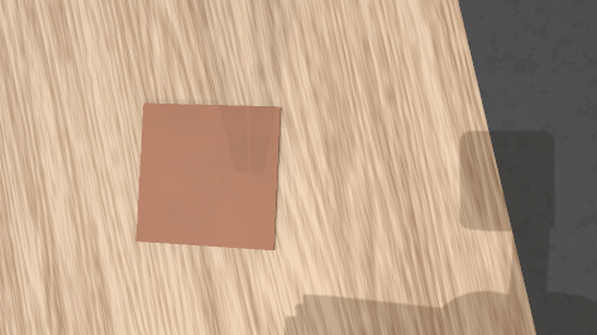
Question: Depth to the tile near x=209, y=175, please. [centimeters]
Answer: Close to 23.8 cm.

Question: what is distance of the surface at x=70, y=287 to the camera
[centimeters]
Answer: Maybe 24.4 cm.

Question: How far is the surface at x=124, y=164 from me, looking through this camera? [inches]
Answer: Around 9.6 in.

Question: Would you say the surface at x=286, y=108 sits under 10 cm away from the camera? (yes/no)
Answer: no

